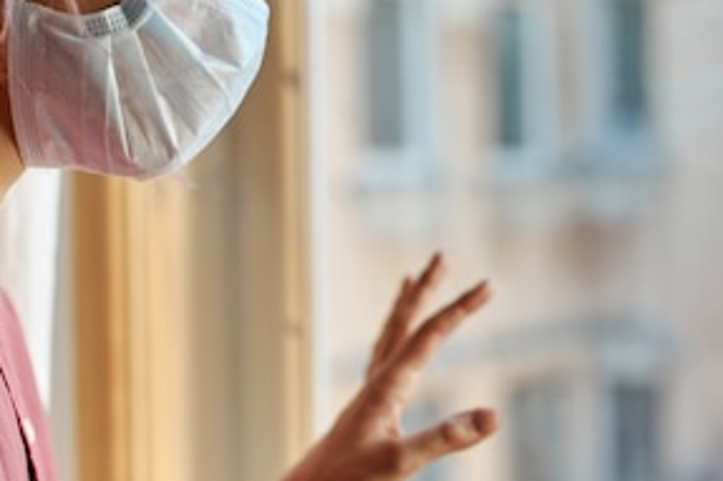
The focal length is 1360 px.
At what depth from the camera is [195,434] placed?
1275 mm

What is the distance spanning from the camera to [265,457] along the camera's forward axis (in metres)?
1.26

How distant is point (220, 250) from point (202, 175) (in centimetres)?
7

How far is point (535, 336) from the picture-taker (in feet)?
11.6

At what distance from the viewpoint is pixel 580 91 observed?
3765 mm

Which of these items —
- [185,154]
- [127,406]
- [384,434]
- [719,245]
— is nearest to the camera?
[185,154]

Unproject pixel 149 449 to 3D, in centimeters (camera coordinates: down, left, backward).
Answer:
(18, 19, -121)

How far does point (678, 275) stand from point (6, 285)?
9.15ft

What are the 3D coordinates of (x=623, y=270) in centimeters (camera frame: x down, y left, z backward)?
(8, -71, -369)

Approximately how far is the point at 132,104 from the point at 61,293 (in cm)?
52

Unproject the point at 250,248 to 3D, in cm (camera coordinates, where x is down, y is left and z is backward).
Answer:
(1, 10, -126)

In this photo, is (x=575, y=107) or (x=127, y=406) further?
(x=575, y=107)

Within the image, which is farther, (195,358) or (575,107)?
(575,107)

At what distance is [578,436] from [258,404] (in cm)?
252

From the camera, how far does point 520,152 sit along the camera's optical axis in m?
3.71

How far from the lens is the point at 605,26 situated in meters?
3.71

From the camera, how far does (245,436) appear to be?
1.27 metres

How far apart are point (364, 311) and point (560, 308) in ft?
6.25

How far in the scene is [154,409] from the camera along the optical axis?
48.0 inches

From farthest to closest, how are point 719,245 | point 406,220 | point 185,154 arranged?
point 719,245 > point 406,220 > point 185,154

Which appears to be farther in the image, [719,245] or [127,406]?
[719,245]

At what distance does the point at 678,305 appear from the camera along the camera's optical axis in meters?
3.62

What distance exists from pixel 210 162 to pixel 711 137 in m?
2.40
